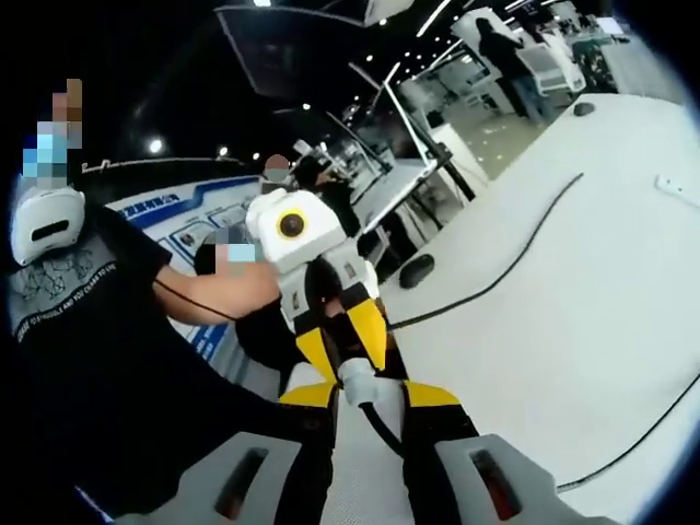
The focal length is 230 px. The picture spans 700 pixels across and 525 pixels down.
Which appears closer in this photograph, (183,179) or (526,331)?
(526,331)

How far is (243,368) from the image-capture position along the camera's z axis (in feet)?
4.40

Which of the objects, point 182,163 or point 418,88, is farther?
point 418,88

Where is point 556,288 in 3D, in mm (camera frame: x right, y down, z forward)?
(273, 23, 238)

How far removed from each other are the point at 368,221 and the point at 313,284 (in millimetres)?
428

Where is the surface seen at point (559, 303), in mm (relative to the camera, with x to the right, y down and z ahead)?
(264, 42, 222)

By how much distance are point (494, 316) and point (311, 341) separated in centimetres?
27.4

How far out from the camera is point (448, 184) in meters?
1.83

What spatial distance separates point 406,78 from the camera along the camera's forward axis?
138.75 inches

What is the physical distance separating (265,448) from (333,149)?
4890 millimetres

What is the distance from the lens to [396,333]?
44.8cm

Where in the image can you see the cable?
[383, 428]

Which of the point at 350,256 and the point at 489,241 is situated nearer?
the point at 350,256

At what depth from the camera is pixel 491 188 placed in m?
0.52

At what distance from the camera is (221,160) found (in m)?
2.95

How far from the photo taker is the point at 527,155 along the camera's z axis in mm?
473

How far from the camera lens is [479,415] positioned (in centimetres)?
21.7

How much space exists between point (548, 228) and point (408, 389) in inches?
15.63
